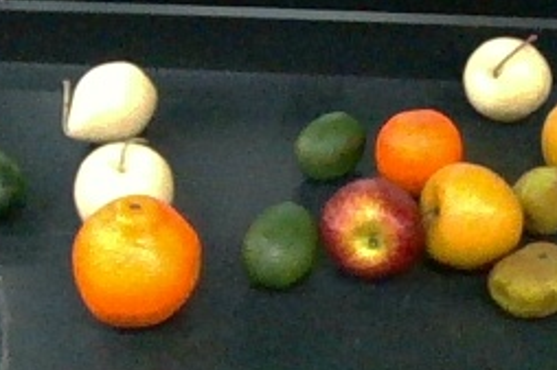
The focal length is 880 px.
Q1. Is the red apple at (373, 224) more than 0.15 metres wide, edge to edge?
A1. No

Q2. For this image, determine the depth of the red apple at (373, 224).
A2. Around 68.5 centimetres

